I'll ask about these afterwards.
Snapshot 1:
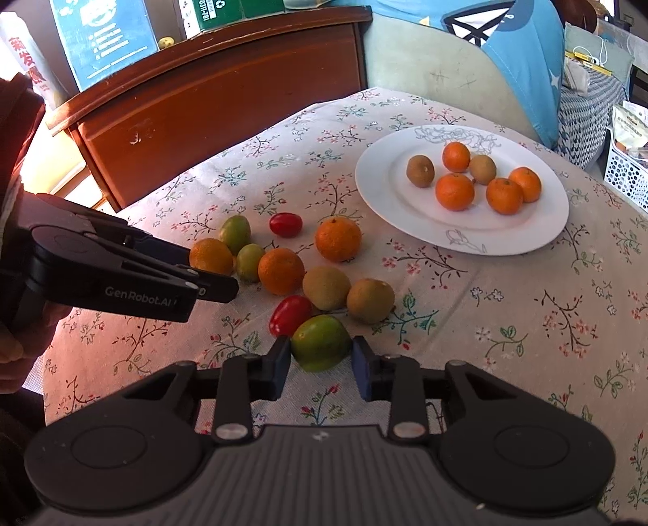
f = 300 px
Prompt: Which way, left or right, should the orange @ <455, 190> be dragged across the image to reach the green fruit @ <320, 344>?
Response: Left.

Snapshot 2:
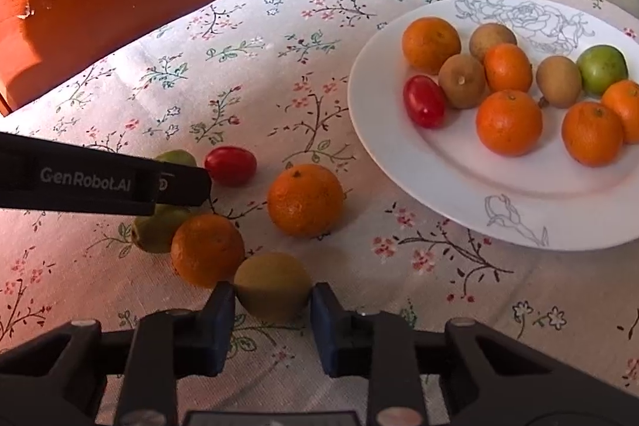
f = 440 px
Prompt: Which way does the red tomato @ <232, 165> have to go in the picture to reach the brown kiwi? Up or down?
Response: Up.

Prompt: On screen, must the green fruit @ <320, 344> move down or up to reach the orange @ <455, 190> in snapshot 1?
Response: Up.

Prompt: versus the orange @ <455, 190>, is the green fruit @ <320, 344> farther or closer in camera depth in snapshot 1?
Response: Closer.

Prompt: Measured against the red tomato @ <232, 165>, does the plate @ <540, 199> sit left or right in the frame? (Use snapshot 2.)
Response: Right.

